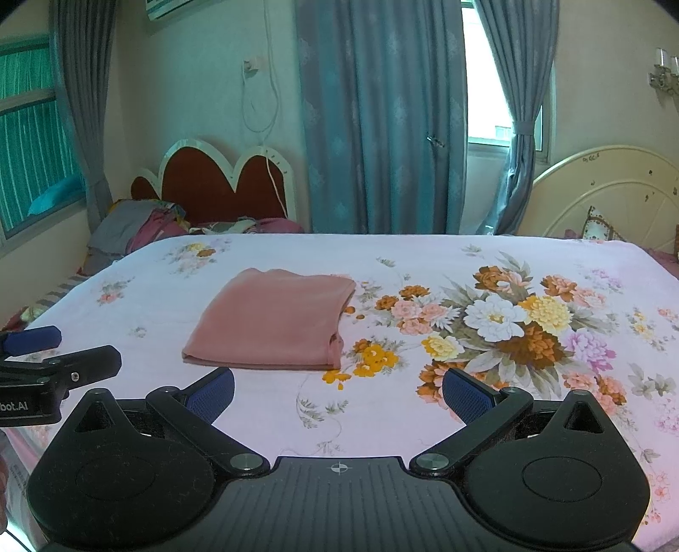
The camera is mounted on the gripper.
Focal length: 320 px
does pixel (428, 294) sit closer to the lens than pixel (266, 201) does Yes
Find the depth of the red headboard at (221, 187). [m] 1.794
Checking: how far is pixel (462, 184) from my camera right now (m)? 1.405
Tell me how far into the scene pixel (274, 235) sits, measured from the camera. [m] 0.908
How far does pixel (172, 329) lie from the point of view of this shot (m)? 0.517
